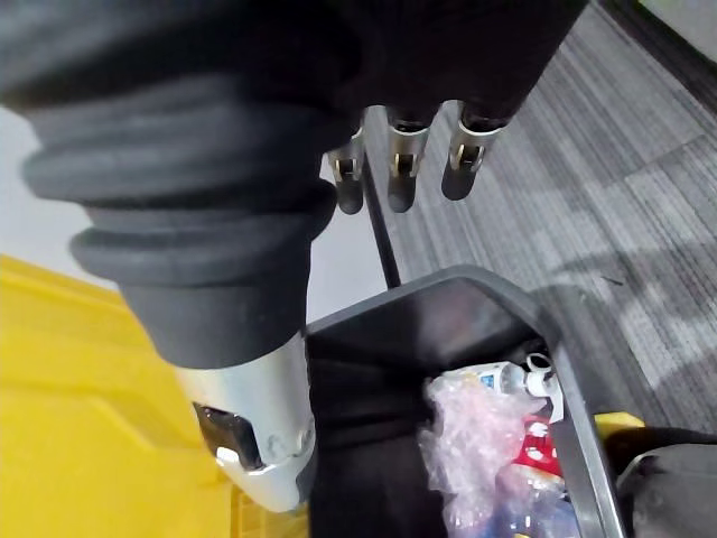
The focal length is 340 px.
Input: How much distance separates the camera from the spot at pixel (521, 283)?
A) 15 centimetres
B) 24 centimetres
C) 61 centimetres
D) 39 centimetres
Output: C
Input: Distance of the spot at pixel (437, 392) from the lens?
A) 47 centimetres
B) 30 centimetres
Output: A
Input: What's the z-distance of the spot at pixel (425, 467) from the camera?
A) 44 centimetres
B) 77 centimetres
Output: A
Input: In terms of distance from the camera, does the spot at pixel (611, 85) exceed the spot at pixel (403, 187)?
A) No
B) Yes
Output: B
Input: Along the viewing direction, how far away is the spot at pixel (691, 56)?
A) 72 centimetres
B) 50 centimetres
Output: B
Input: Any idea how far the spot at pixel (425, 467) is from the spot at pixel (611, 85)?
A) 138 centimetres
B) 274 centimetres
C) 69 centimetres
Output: C
